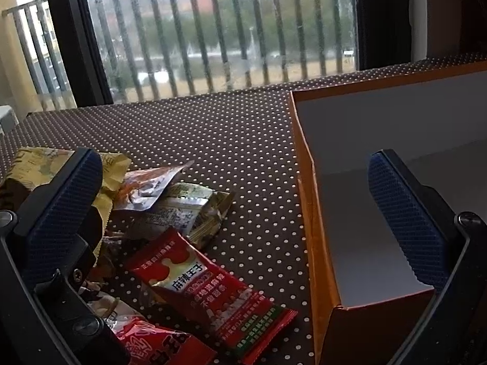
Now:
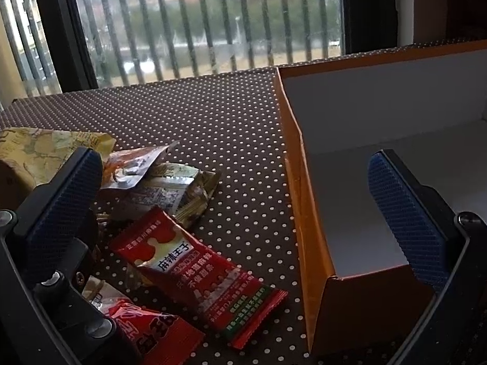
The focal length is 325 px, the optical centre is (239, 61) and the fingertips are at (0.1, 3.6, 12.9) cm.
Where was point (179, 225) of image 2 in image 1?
[193, 246]
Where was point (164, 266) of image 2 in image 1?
[178, 286]
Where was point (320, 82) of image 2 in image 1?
[334, 104]
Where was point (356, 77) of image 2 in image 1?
[371, 99]
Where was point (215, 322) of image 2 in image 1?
[226, 340]
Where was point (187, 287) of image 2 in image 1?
[200, 307]
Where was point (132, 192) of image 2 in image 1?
[147, 213]
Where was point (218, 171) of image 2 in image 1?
[232, 191]
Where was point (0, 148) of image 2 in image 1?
[16, 168]
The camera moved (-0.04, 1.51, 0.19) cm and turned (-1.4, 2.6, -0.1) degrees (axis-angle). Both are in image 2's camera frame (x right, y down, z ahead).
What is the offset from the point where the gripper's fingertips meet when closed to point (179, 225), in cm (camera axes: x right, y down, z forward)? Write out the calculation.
In image 1: (193, 246)
Lens distortion: too large to triangulate
Depth by eye ≈ 26.2 cm
Right of the camera ≈ -5.3 cm
Down from the camera ≈ 14.7 cm
From the fingertips = (right, down, depth) - fingertips = (-5.3, 14.7, 26.2) - (0.1, 3.6, 12.9) = (-5.4, 11.1, 13.3) cm
Between the fingers? no
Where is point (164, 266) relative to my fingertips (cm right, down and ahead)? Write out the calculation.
In image 1: (178, 286)
Lens distortion: too large to triangulate
Depth by eye ≈ 20.4 cm
Right of the camera ≈ -5.6 cm
Down from the camera ≈ 15.4 cm
From the fingertips = (right, down, depth) - fingertips = (-5.6, 15.4, 20.4) - (0.1, 3.6, 12.9) = (-5.7, 11.8, 7.5) cm
Between the fingers? no
